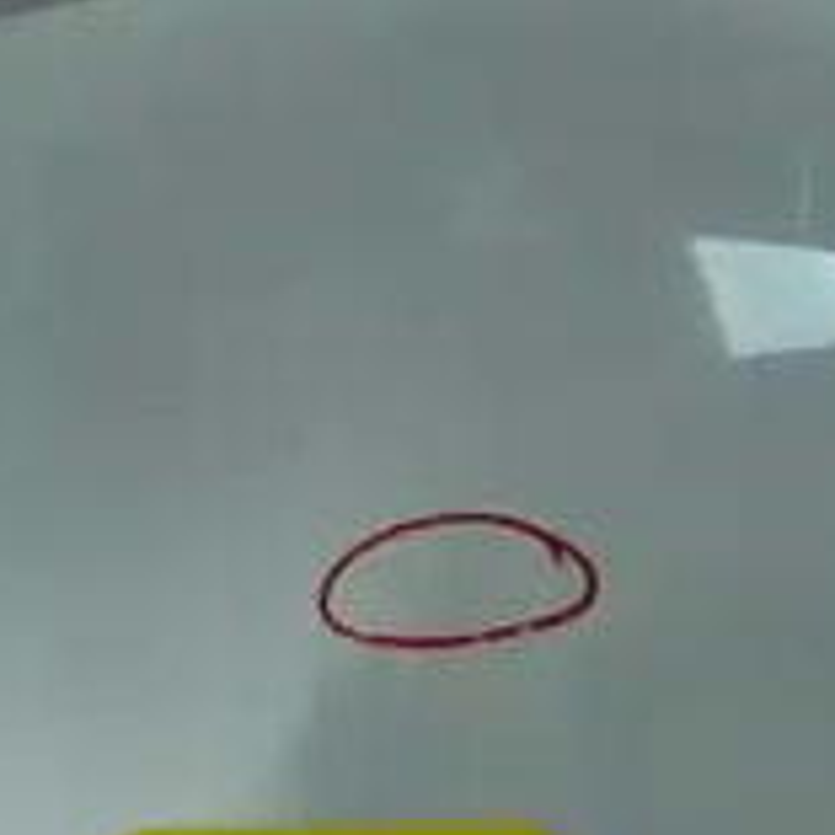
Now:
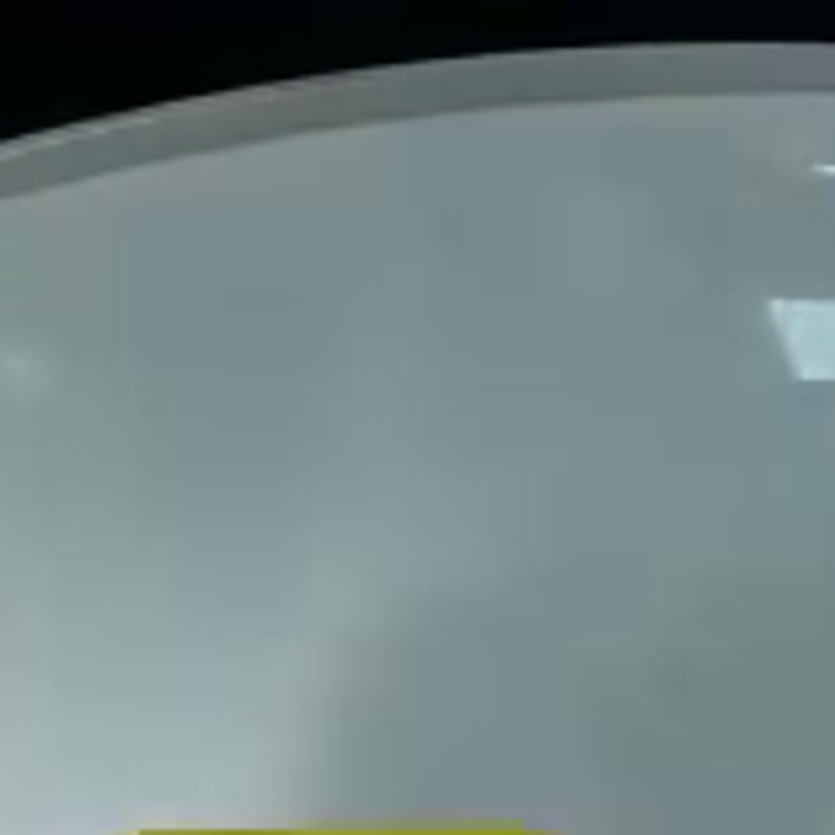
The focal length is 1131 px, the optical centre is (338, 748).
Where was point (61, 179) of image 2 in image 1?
out of view
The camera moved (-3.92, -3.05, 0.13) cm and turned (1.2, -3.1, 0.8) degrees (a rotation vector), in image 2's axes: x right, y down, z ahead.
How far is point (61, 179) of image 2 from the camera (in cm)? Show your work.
Same point in image 1: out of view, so can't triangulate
Estimated depth: about 20.5 cm
